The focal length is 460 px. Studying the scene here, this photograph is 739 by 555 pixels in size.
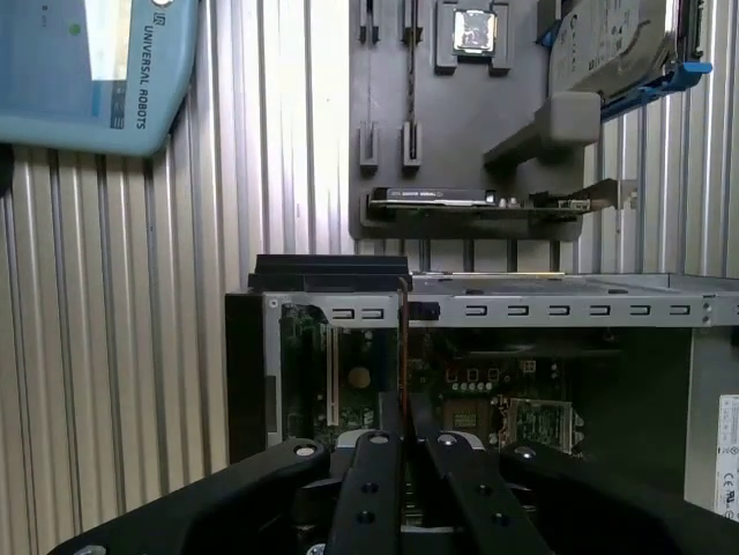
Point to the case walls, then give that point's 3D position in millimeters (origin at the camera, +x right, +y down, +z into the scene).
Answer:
(555,309), at (97, 14, 237)

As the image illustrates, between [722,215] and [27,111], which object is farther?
[722,215]

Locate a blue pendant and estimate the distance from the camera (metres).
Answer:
(92, 58), 0.354 metres

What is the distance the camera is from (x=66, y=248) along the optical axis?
0.393 meters

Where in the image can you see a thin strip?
(403, 337)

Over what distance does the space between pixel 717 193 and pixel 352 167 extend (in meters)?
0.334

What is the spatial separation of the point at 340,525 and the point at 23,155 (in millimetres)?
451

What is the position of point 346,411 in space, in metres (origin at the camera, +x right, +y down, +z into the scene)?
(-0.020, 0.112, 0.398)

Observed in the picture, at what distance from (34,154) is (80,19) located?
4.68 inches

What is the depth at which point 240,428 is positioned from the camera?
0.781ft

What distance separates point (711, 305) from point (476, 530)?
0.237 m

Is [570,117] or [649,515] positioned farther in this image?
[570,117]

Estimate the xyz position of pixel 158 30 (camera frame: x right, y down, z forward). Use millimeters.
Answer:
(-165, -196, 351)

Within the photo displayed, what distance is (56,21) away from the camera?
0.352 meters

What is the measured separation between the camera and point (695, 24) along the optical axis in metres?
0.248

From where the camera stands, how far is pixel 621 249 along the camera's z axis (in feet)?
1.354

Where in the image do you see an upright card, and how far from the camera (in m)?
(486, 198), 0.326 m

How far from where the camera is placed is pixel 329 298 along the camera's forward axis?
231 mm

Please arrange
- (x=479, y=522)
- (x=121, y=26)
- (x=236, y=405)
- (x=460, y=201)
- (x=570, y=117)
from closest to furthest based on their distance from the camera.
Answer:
(x=479, y=522)
(x=236, y=405)
(x=570, y=117)
(x=460, y=201)
(x=121, y=26)

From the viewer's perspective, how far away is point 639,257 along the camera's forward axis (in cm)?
41.4

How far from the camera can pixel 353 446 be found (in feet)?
0.382
